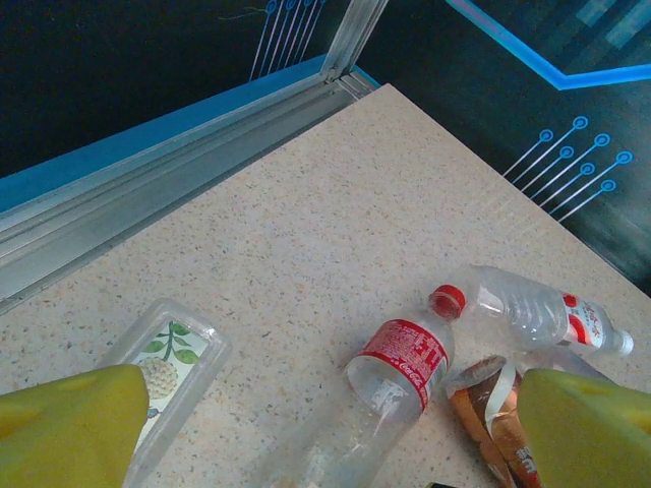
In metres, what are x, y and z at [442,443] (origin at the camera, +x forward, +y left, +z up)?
(0.321, -0.096, -0.164)

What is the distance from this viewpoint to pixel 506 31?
52.1 centimetres

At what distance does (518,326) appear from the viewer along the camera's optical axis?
0.37m

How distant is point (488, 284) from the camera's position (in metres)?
0.36

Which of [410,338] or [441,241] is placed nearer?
[410,338]

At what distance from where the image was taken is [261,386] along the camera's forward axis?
0.945 ft

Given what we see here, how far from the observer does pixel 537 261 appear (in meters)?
0.53

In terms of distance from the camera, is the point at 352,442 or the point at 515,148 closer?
the point at 352,442

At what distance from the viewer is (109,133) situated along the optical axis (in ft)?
1.20

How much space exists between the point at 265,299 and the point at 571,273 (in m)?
0.44

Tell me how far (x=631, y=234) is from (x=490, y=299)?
0.36 meters

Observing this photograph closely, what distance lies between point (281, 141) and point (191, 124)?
0.332ft

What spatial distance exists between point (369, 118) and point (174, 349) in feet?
1.42

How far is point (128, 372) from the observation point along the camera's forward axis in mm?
87

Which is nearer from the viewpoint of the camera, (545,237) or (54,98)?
(54,98)

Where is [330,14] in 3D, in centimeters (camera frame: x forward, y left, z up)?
(54.4, -0.6, 31.7)

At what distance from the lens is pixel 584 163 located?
0.55 metres

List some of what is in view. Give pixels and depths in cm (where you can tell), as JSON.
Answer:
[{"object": "flat clear tray", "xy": [168, 371]}, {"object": "white-cap bottle", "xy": [539, 310], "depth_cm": 37.5}, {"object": "red-label bottle", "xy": [399, 368], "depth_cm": 27.1}]
